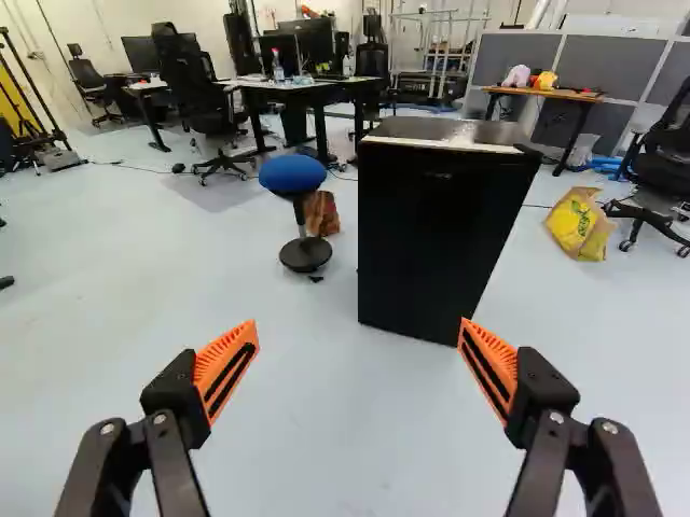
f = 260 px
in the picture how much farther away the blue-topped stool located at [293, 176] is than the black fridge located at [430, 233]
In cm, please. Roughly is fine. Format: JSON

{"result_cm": 31}

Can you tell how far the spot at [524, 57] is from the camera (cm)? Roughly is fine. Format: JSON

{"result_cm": 257}

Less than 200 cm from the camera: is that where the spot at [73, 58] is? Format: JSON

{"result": false}

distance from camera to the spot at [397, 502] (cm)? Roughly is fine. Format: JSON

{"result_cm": 71}

